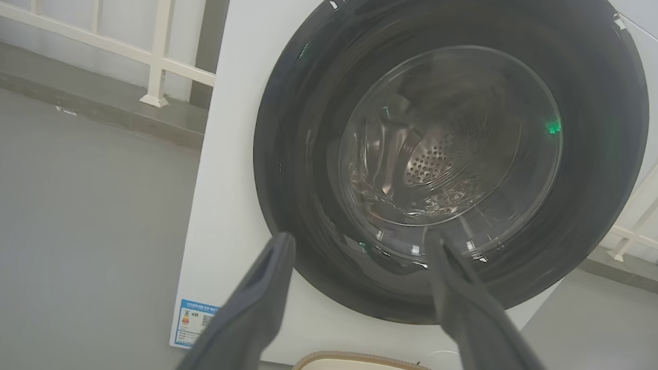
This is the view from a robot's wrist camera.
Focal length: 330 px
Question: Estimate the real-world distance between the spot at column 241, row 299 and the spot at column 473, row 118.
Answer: The distance is about 0.428 m.

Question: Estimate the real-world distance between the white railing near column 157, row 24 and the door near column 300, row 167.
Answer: The distance is about 1.104 m.

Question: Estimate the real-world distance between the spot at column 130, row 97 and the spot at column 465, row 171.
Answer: The distance is about 1.289 m.

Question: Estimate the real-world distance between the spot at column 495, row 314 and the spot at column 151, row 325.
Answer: The distance is about 0.693 m.

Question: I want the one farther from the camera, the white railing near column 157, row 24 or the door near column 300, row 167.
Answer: That would be the white railing.

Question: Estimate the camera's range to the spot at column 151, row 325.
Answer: The spot at column 151, row 325 sits about 0.620 m away.

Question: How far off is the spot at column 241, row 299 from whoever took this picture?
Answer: Looks like 0.084 m.

